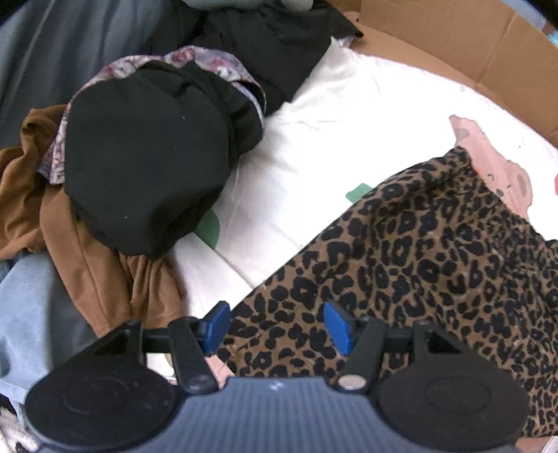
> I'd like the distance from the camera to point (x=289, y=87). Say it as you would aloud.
thirty-two centimetres
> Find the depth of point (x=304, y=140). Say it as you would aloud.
thirty-three centimetres
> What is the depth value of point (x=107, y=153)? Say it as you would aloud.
nineteen centimetres
